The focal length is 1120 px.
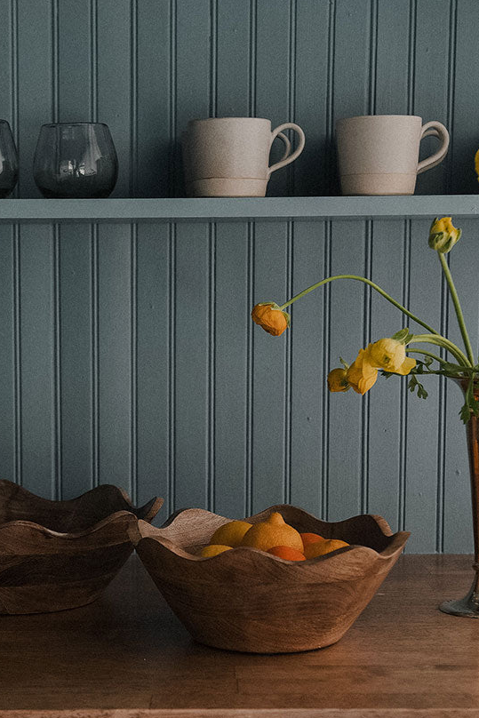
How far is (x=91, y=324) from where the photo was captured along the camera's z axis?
66.6 inches

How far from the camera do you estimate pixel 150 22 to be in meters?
1.68

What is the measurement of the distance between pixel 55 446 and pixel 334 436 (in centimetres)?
42

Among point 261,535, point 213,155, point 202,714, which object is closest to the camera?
point 202,714

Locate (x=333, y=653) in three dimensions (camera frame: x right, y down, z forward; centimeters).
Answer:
(10, 32, 121)

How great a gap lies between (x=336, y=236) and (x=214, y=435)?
0.35 metres

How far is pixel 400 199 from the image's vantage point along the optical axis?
4.84 feet

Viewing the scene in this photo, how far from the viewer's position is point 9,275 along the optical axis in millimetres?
1684

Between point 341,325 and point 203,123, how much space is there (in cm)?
38

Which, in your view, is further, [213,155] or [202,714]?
[213,155]

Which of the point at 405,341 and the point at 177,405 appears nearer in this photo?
the point at 405,341

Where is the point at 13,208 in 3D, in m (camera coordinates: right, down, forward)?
(-0.29, -0.19, 1.44)

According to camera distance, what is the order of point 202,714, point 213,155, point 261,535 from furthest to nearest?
1. point 213,155
2. point 261,535
3. point 202,714

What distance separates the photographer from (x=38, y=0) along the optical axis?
167 cm

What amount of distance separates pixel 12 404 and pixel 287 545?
0.63 metres

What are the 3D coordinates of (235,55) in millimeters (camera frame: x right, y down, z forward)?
(-6, -445, 1688)

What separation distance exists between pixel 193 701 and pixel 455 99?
3.36 ft

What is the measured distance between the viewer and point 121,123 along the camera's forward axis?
5.53 feet

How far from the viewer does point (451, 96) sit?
5.57 ft

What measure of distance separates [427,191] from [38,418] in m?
0.67

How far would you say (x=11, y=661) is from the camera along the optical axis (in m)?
1.18

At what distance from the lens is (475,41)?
1.70 m

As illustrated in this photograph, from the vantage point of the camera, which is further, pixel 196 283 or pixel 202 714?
pixel 196 283
